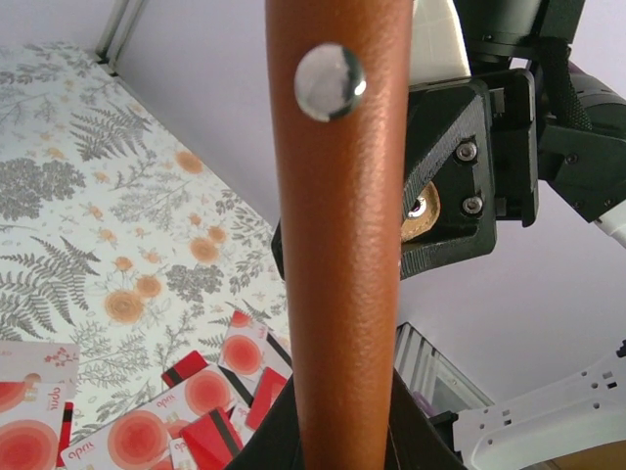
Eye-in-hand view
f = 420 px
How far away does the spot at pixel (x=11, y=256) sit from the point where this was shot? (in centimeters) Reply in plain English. The estimated depth of the spot at pixel (x=11, y=256) from the camera is 44.5cm.
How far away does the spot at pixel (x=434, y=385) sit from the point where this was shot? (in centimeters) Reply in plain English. The estimated depth of the spot at pixel (x=434, y=385) from the camera is 73.3cm.
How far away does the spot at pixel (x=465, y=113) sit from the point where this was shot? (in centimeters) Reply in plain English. The estimated depth of the spot at pixel (x=465, y=113) from the camera is 14.1cm.
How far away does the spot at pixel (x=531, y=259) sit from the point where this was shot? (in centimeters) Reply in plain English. The estimated depth of the spot at pixel (x=531, y=259) from the camera is 65.9cm.
